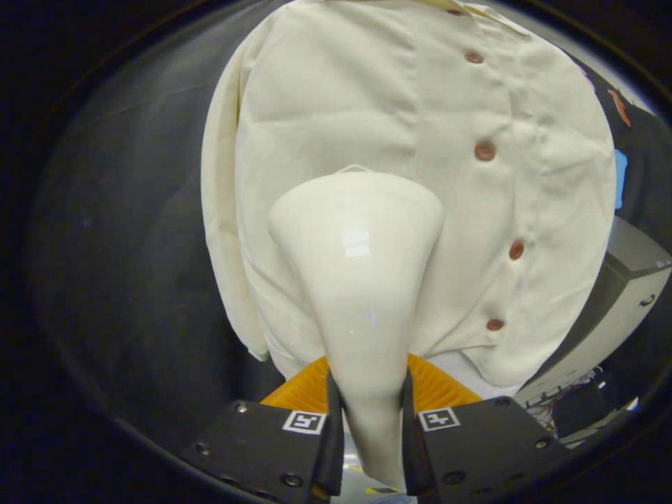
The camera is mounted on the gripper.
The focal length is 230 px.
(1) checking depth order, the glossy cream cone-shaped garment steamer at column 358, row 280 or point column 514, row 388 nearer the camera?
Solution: That would be the glossy cream cone-shaped garment steamer at column 358, row 280.
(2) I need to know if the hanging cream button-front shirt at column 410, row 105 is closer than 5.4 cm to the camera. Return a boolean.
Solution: False
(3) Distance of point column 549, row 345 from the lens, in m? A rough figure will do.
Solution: Around 0.16 m.
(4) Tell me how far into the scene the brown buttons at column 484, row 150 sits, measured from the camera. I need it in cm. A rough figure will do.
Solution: The camera is 12 cm from the brown buttons at column 484, row 150.
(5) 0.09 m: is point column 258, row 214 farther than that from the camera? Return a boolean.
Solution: True
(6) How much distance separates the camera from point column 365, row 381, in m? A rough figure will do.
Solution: That's 0.09 m.
